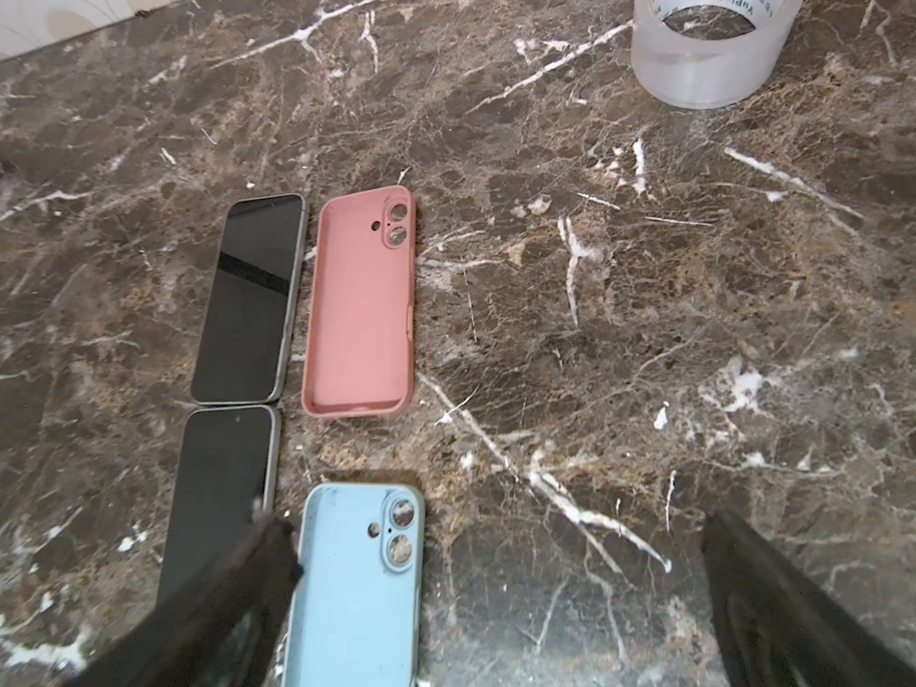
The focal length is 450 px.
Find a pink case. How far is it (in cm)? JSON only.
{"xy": [357, 381], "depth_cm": 29.4}
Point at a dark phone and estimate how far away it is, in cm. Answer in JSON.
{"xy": [245, 340], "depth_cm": 31.7}
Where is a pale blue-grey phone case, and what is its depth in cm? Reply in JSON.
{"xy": [352, 621], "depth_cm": 24.8}
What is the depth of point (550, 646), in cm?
22.6
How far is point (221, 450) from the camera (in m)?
0.301
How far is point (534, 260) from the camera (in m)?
0.295
